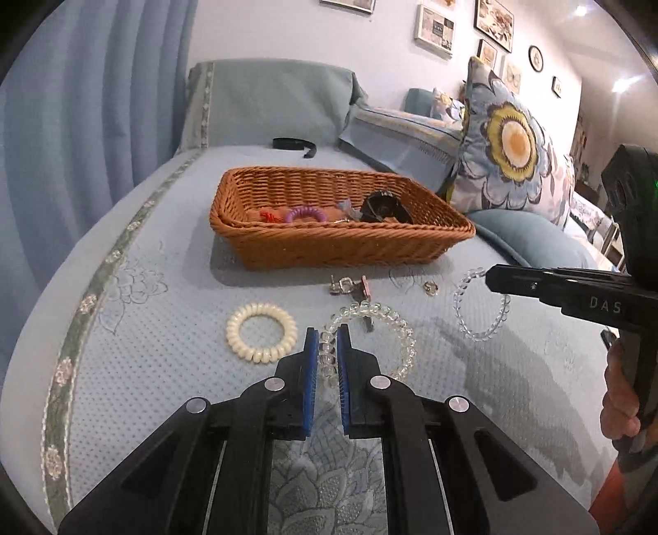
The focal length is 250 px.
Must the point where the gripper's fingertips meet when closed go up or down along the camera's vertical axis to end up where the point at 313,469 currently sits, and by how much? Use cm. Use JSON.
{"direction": "down", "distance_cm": 7.8}

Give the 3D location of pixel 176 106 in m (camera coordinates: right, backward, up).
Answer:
(-0.702, -0.825, 0.766)

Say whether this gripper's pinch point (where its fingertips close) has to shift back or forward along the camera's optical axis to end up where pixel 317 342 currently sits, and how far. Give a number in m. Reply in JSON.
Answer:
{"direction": "back", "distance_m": 0.021}

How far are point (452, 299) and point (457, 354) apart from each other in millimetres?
76

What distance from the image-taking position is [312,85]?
94.8 cm

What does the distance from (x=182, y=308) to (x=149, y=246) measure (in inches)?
5.31

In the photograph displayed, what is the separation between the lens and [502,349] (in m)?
0.20

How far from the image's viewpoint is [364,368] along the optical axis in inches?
3.48

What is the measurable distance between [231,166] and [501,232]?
2.180ft

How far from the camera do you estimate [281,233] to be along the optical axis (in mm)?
193

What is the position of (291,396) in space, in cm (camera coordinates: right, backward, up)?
(-1.2, -7.6, -4.1)

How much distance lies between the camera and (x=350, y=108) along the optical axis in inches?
41.43

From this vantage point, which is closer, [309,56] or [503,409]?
[503,409]

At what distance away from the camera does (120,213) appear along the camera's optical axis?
33.9cm

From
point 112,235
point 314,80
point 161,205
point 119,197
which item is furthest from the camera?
point 314,80

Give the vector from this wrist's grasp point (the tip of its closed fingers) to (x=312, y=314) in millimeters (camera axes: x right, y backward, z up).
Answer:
(-13, -80, -1)

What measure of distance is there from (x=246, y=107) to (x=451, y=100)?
1074 mm

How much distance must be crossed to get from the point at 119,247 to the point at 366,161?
0.86 metres

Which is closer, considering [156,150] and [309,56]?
[156,150]

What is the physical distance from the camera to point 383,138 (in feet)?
2.62

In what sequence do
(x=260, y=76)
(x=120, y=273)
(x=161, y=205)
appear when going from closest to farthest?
1. (x=120, y=273)
2. (x=161, y=205)
3. (x=260, y=76)

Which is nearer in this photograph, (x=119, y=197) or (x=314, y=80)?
(x=119, y=197)

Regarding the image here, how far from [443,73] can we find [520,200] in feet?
4.45

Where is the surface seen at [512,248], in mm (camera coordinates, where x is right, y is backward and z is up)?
(355, -394, 46)

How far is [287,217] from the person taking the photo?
0.961ft

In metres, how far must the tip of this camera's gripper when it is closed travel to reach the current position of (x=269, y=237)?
0.10

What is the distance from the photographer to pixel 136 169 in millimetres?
584
